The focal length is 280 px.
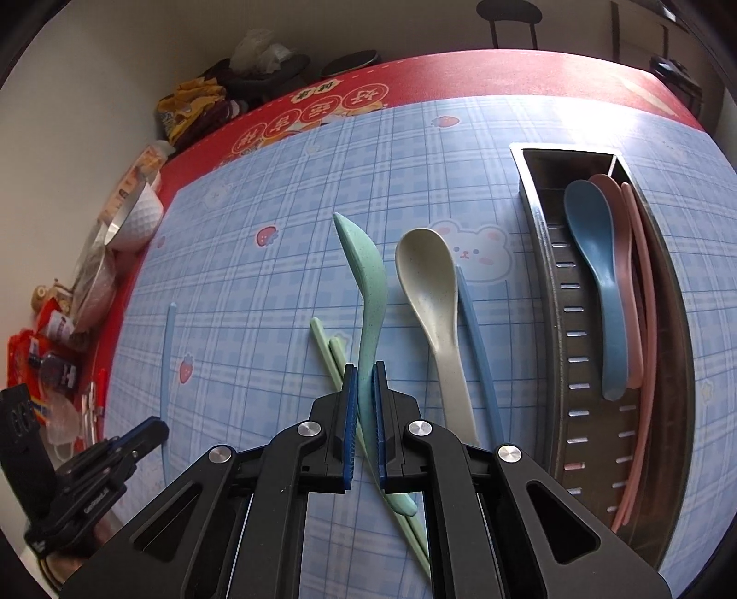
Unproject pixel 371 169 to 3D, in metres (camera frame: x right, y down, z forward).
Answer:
(0.007, -0.130, 0.250)

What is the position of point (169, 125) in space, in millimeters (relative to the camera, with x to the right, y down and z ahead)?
(-667, -622, 657)

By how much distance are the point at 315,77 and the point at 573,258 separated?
121.2 centimetres

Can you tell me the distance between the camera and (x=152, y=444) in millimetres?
151

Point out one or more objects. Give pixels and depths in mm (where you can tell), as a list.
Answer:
- pink spoon [621,230]
- counter [277,193]: 291 mm
- green spoon [364,286]
- blue spoon [593,258]: 134 mm

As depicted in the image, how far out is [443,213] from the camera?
0.202 meters

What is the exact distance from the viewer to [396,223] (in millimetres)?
214

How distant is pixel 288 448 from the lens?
0.064 meters

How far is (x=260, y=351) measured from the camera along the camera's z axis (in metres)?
0.214

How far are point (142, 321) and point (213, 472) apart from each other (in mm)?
381

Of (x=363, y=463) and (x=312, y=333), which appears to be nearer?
(x=363, y=463)

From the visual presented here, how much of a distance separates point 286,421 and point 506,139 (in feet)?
1.000

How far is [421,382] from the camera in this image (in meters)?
0.162

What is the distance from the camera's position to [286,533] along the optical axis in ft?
0.128

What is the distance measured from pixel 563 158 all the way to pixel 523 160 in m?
0.038

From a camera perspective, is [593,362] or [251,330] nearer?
[593,362]

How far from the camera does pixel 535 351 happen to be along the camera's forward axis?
0.143m

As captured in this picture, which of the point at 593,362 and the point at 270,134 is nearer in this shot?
the point at 593,362
